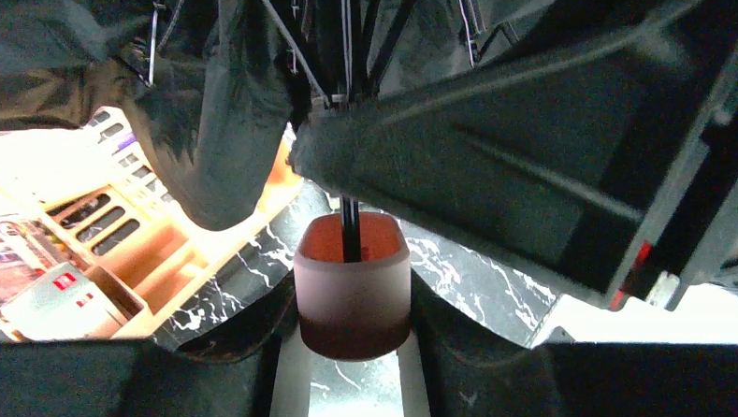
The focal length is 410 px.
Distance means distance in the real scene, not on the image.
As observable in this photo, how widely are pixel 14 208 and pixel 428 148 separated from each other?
1.592 feet

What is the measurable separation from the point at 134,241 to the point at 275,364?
0.391 m

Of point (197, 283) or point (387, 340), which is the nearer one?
point (387, 340)

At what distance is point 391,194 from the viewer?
93mm

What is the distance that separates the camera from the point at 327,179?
8.9 centimetres

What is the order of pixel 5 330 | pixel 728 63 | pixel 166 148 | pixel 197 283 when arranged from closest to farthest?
pixel 728 63, pixel 166 148, pixel 5 330, pixel 197 283

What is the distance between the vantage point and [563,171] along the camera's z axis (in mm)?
100

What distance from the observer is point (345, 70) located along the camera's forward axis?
89mm

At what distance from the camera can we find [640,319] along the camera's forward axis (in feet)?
2.225

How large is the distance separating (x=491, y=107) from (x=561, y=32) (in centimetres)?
2.9

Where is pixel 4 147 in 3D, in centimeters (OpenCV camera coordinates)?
(-39.8, -6.7, 42.9)

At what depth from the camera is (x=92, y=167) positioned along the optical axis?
1.502 ft

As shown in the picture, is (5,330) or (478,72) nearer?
(478,72)

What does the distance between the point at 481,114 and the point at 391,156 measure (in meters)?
0.023

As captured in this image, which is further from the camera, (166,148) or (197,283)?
(197,283)

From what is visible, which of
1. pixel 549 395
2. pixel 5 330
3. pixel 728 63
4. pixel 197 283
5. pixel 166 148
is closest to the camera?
pixel 549 395

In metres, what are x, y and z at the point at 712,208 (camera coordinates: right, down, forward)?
(0.082, 0.000, 0.097)

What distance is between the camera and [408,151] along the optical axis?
9.3cm

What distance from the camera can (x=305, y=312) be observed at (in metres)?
0.100

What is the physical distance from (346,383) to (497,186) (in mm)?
435

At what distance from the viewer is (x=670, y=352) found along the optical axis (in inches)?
1.30

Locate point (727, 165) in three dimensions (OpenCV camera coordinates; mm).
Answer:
(86, -10, 97)

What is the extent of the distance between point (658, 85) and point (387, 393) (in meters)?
0.463
